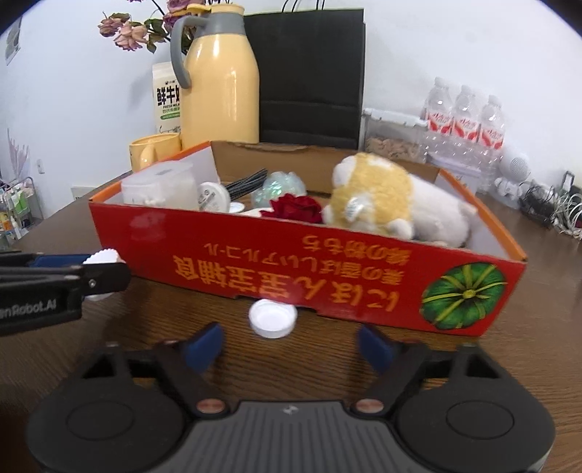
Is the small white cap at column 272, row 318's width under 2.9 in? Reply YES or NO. YES
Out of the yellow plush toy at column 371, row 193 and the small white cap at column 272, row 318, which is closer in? the yellow plush toy
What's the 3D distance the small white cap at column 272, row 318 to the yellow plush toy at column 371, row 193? roughly 9.8 cm
